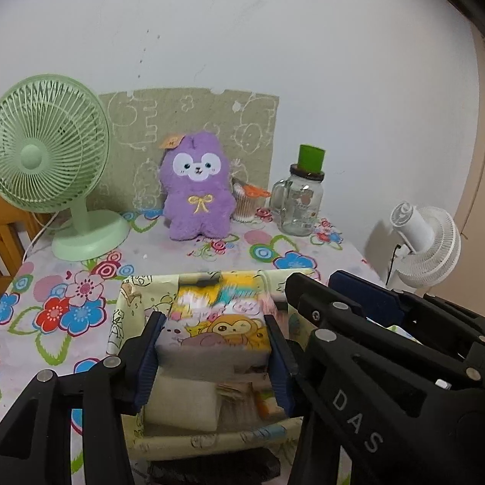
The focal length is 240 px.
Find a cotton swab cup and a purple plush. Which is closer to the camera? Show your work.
Cotton swab cup: pixel (246, 204), depth ≈ 49.3 cm
Purple plush: pixel (197, 189), depth ≈ 41.6 cm
Comparison: 41.6 < 49.3
Closer: purple plush
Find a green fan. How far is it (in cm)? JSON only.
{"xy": [44, 143], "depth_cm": 22.2}
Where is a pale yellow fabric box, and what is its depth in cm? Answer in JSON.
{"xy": [128, 307], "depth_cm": 20.1}
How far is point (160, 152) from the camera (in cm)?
47.8
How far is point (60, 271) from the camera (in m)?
0.362
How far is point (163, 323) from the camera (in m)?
0.105
